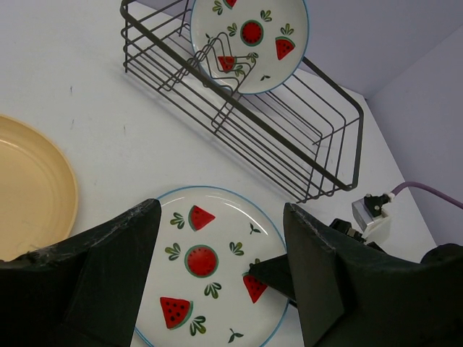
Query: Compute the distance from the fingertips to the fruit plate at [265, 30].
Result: Roughly 42.6 centimetres
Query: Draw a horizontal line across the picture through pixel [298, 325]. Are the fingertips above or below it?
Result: Above
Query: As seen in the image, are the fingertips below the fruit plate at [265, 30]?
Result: Yes
